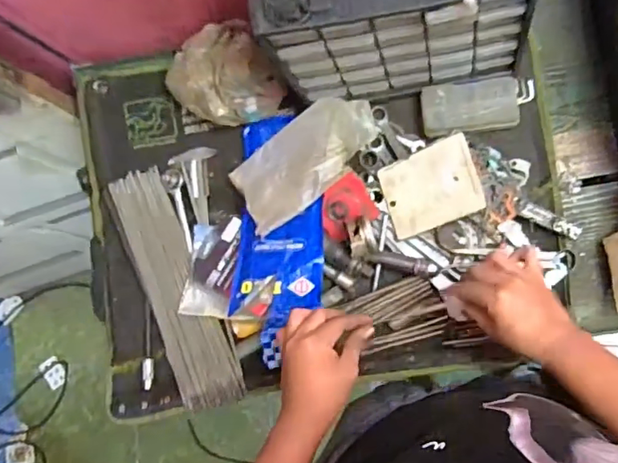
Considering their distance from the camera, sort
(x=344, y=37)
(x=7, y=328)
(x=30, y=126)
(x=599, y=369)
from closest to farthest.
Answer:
1. (x=599, y=369)
2. (x=344, y=37)
3. (x=30, y=126)
4. (x=7, y=328)

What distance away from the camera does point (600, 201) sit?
0.66m

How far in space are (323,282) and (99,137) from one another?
0.39 meters

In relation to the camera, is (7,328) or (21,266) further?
(7,328)

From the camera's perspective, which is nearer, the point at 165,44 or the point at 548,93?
the point at 548,93

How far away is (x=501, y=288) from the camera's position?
52.0 cm

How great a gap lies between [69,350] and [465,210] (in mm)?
1370

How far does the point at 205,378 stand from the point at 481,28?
554mm

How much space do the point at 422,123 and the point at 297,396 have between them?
1.348ft

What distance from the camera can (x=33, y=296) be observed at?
1644 mm

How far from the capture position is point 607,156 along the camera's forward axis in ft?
2.19

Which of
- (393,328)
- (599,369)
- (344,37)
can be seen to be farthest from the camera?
(393,328)

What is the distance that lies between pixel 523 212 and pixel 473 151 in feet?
0.35

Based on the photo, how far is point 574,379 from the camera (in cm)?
45.6

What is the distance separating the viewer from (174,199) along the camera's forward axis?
79.9cm

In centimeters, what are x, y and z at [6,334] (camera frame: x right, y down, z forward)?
(-87.2, 31.8, 174.1)

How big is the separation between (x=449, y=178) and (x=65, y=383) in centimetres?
140.9

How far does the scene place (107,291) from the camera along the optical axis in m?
0.80

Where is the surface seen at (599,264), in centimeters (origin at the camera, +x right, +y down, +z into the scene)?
(38.9, 4.3, 64.5)

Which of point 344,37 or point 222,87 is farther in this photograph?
point 222,87

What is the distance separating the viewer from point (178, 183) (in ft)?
2.63

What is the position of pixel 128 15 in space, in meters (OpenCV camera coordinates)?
(-0.243, -0.300, 0.843)

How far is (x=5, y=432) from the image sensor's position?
1.64 metres
